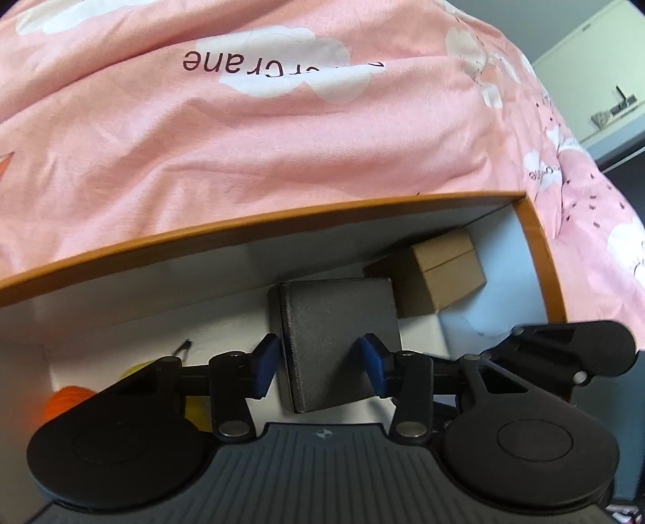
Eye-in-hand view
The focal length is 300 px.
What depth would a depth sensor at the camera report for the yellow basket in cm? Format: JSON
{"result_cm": null}
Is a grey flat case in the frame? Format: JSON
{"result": true}
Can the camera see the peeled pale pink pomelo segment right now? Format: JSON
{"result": false}
